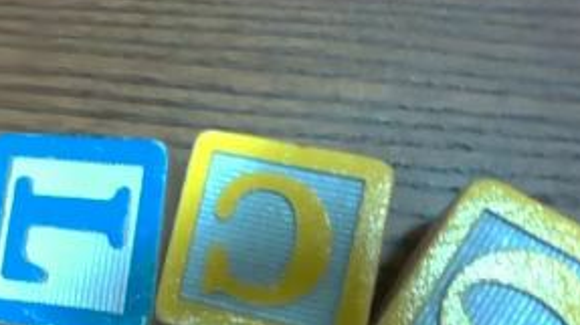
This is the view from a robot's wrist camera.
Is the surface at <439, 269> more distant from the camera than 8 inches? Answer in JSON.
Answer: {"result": false}
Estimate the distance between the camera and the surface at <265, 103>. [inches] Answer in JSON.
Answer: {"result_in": 5.2}
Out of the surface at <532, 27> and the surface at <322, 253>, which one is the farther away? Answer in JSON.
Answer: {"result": "surface at <532, 27>"}
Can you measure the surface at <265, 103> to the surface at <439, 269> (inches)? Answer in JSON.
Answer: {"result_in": 2.1}
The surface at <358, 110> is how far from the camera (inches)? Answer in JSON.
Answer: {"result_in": 5.1}
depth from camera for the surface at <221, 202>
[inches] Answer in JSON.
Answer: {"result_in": 3.8}
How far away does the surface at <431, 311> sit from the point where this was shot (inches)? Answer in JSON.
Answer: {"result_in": 3.6}
